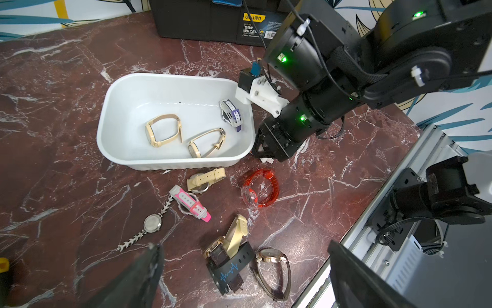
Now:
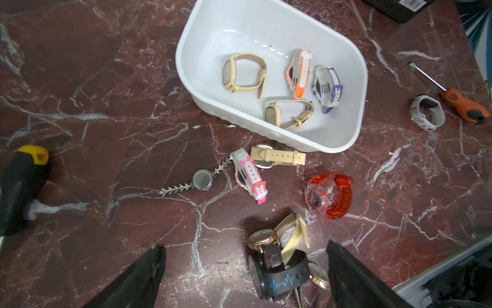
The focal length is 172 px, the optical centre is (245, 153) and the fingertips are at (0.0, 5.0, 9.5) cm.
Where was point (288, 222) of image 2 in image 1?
[233, 225]
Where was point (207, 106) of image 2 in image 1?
[137, 166]
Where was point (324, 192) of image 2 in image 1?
[257, 189]
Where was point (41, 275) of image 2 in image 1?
out of view
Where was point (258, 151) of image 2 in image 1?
[190, 181]
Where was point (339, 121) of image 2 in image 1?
[246, 133]
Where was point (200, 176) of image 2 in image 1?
[149, 222]
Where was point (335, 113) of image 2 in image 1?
[244, 128]
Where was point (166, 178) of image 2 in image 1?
[121, 236]
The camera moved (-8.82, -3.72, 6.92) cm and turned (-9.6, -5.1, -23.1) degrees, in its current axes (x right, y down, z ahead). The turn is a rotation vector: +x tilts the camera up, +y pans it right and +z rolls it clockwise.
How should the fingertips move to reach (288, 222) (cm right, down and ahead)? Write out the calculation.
In image 1: (233, 225)
Lens distortion: small
Without the rotation = (233, 225) rotated by (9.6, 5.1, 23.1) degrees = (228, 187)
Shift in x = 228 - 288 = -60 px
Pixels from centre = 228 - 245 = -17 px
Depth = (focal length * move right - pixels from centre * move ahead) / shift = (172 * (-8.82) - (-17) * 6.92) / (-60) = (-1517.04 - (-117.64)) / (-60) = -1399.4 / (-60) = 23.3 cm
Right of the camera ≈ 5.8 cm
Down from the camera ≈ 8.8 cm
Offset = (right, down, depth) - fingertips = (5.8, 8.8, 23.3) - (0.0, 5.0, 9.5) = (5.8, 3.8, 13.8) cm
Would the fingertips close on that exact spot? no
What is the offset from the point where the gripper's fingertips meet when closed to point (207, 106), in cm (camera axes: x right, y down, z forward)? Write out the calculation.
In image 1: (137, 166)
Lens distortion: small
Without the rotation = (137, 166) rotated by (9.6, 5.1, 23.1) degrees = (164, 99)
Shift in x = 164 - 207 = -43 px
Pixels from centre = 164 - 245 = -81 px
Depth = (focal length * move right - pixels from centre * move ahead) / shift = (172 * (-8.82) - (-81) * 6.92) / (-43) = (-1517.04 - (-560.52)) / (-43) = -956.52 / (-43) = 22.2 cm
Right of the camera ≈ -5.0 cm
Down from the camera ≈ -5.7 cm
Offset = (right, down, depth) - fingertips = (-5.0, -5.7, 22.2) - (0.0, 5.0, 9.5) = (-5.0, -10.7, 12.7) cm
Would the fingertips close on that exact spot? no
